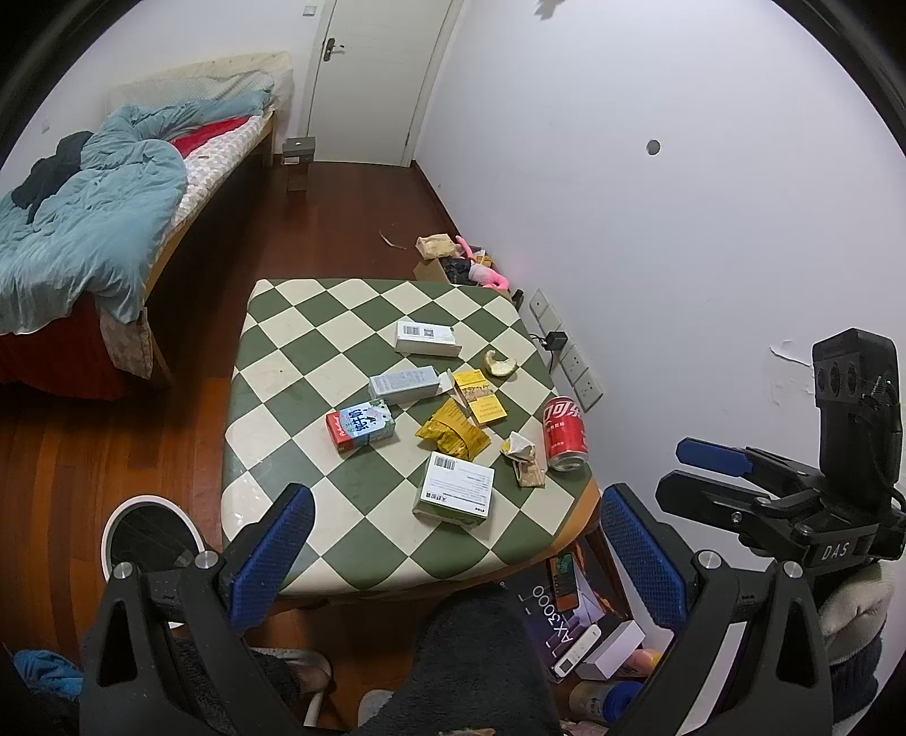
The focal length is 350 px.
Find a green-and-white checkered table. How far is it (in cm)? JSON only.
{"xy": [295, 363], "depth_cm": 52.0}
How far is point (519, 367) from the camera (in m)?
0.661
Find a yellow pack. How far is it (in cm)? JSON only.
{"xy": [480, 397], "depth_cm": 57.2}
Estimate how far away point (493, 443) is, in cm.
53.9
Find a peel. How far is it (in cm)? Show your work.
Pixel: (500, 364)
Opposite edges: (484, 358), (514, 373)
Apparent size = √((514 − 484)² + (373 − 358)²) = 34 px
Real size ≈ 6.2 cm
Depth = focal length × real size ÷ apparent size = 350 × 6.2 ÷ 34 = 63.8 cm
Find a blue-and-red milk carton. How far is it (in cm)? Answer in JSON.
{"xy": [360, 425], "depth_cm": 45.4}
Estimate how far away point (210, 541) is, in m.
0.633
